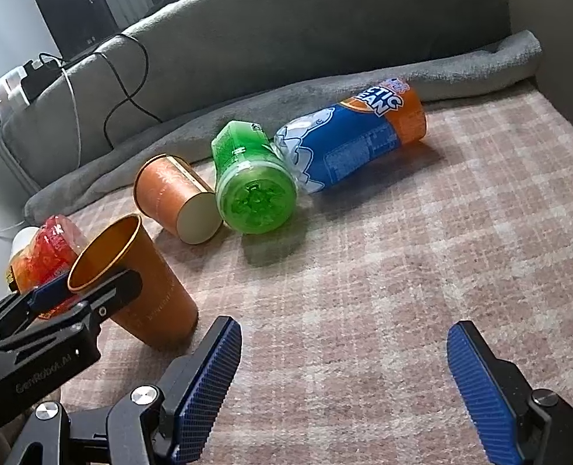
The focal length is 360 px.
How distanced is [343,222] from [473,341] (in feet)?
0.616

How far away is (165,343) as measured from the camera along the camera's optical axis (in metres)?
0.243

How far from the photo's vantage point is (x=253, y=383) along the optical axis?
0.208 m

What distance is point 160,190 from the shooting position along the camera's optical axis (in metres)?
0.311

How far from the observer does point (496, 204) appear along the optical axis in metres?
0.228

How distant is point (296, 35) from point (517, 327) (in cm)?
37.1

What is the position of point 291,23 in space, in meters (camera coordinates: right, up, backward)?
(-0.002, 0.239, -0.364)

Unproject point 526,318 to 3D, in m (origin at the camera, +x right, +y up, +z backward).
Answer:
(0.131, -0.049, -0.164)

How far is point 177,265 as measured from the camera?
1.057ft

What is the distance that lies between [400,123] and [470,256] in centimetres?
12.9

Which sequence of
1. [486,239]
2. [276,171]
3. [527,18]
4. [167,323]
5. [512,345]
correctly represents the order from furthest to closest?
[527,18] > [276,171] > [167,323] > [486,239] > [512,345]

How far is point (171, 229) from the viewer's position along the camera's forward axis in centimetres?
30.8

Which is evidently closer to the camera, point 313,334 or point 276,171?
point 313,334

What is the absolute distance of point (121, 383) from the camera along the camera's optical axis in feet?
0.807

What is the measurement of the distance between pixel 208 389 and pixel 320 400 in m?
0.115

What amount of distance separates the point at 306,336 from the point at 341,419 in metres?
0.059

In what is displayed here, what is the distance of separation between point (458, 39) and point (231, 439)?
452mm

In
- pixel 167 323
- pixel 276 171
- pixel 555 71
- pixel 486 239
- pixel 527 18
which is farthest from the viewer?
pixel 555 71

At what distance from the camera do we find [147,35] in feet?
1.252

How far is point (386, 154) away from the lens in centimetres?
31.7

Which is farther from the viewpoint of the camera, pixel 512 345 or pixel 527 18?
pixel 527 18

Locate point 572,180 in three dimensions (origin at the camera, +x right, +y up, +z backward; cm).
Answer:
(21.6, 4.1, -21.0)
